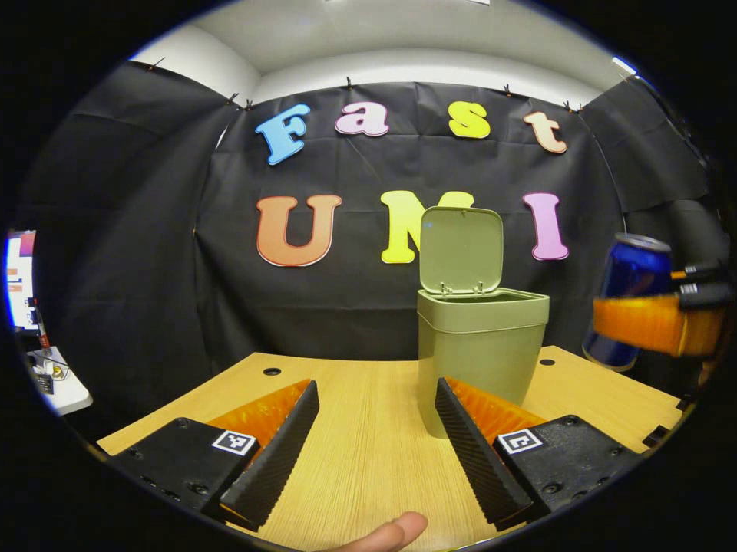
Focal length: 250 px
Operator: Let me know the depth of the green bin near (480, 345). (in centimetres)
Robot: Approx. 28.1 centimetres
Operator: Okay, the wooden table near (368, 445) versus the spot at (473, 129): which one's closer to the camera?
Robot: The wooden table near (368, 445)
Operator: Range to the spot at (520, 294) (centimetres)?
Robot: Approx. 38.0 centimetres
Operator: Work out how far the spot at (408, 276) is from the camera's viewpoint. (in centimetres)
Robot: Approx. 79.2 centimetres
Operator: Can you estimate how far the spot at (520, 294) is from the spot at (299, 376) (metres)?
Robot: Approx. 0.561 metres
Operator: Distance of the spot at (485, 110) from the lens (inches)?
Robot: Approx. 30.0 inches
